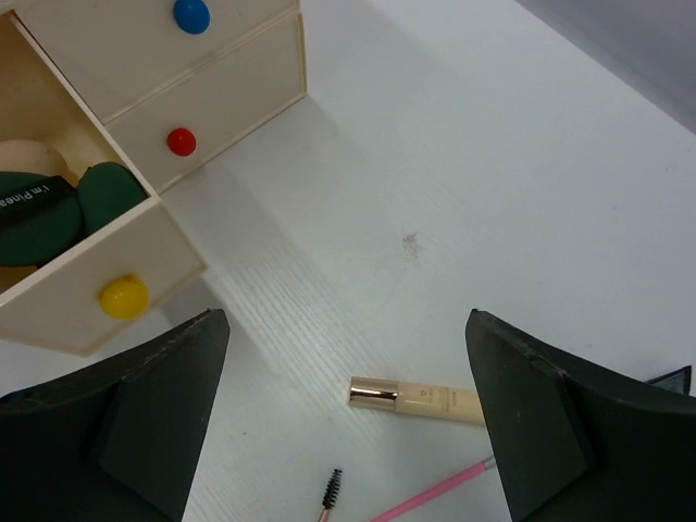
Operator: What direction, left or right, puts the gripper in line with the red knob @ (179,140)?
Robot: left
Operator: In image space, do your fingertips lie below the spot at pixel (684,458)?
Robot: no
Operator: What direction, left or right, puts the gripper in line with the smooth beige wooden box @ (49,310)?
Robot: left
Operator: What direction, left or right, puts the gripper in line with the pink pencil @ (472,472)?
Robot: right
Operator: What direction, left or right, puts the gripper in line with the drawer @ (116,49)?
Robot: left
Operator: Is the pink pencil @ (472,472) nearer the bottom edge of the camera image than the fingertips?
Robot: yes
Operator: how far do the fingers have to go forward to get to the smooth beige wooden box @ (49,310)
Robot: 0.6 centimeters
